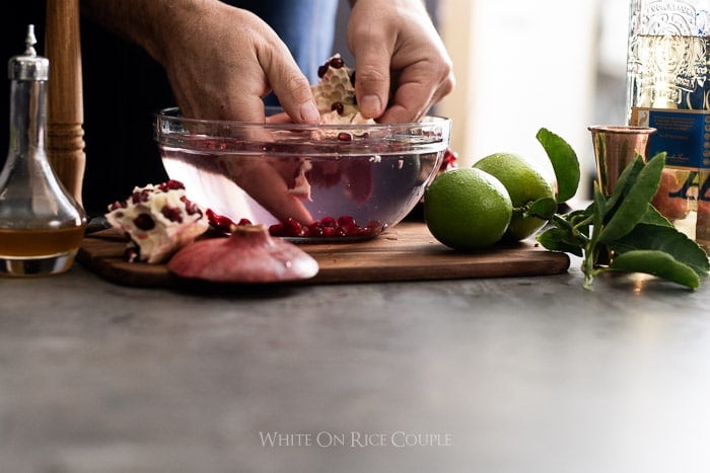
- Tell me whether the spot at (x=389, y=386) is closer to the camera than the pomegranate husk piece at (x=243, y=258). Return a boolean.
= true
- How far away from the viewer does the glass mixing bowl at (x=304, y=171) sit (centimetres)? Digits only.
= 112
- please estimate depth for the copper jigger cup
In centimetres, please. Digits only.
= 111
